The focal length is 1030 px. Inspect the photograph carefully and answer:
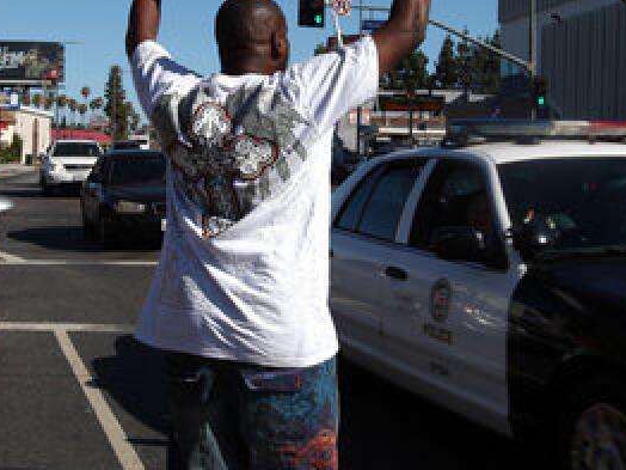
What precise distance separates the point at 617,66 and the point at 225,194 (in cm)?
5557

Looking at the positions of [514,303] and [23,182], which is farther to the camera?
[23,182]

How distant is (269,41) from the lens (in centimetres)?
256

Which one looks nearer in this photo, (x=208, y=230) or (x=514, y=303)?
(x=208, y=230)

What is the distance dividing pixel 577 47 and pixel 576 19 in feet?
5.37

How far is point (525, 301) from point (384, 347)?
1.30 meters

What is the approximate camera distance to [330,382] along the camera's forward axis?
8.48 feet

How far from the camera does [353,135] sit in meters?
44.4

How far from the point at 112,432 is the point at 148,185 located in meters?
10.5

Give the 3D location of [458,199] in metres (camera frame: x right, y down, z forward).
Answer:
(0.71, -0.18, 5.05)

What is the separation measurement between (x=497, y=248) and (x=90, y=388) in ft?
9.66

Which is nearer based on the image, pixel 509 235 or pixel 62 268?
pixel 509 235

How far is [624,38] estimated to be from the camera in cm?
5397

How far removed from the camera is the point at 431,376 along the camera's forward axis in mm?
4810

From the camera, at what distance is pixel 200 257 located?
2494mm

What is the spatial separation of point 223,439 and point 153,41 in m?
1.06

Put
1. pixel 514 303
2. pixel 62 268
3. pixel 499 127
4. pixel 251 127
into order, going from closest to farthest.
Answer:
pixel 251 127 < pixel 514 303 < pixel 499 127 < pixel 62 268

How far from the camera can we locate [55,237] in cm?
1675

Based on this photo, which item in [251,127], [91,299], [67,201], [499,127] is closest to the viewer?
[251,127]

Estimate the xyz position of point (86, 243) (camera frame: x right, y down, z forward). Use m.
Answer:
(-3.47, 0.12, 15.84)

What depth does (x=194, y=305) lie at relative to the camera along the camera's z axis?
2498 millimetres

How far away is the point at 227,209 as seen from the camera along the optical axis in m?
2.45

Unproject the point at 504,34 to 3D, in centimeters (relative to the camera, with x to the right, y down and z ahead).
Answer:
(1347, -1413, 7232)
